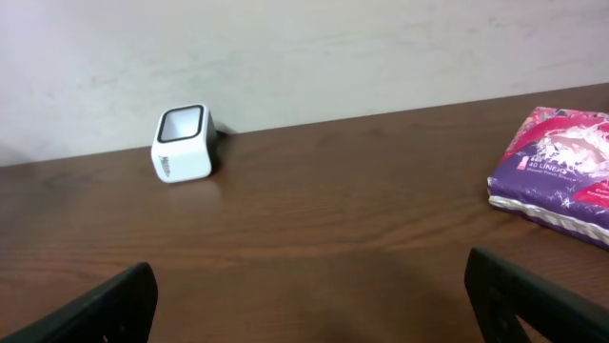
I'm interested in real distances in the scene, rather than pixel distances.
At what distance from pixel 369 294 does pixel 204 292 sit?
0.160 m

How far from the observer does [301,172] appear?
0.466 m

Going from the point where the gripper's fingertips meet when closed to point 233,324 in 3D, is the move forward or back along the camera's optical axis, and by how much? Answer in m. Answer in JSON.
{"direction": "forward", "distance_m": 0.173}

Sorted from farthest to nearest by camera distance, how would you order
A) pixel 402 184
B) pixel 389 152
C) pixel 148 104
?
pixel 148 104 > pixel 389 152 > pixel 402 184

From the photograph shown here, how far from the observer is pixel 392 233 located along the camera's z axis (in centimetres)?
33.1

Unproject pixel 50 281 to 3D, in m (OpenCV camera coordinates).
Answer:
(-0.286, 0.127, 0.349)

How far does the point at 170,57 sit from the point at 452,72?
518 mm

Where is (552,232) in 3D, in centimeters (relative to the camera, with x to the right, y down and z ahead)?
(24.5, 6.0, 29.9)

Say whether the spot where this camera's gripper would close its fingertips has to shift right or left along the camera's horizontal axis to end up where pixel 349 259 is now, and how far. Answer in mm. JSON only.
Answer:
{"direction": "right", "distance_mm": 48}

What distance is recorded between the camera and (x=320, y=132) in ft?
1.890

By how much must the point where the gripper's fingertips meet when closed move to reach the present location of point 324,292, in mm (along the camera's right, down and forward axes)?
(21, 76, 187)

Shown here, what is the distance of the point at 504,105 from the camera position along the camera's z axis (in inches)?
22.02

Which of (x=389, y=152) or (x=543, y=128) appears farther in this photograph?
(x=389, y=152)

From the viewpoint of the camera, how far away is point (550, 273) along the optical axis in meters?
0.262

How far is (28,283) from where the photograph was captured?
0.351 metres

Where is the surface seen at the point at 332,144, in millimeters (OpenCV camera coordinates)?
(53, -44, 531)

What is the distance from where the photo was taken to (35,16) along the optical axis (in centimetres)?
53.2

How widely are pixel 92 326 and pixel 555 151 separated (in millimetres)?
366

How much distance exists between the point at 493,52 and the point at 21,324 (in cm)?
75.8

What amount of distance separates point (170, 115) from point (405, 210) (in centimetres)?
40.8

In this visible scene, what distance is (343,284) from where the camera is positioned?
0.285 m

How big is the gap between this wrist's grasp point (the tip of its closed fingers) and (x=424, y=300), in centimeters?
20.9

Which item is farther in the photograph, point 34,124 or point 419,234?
point 34,124

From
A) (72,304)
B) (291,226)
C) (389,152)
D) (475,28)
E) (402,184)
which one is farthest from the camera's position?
(475,28)

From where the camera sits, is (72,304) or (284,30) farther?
(284,30)

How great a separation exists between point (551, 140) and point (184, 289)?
391mm

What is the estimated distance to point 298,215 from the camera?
1.249 feet
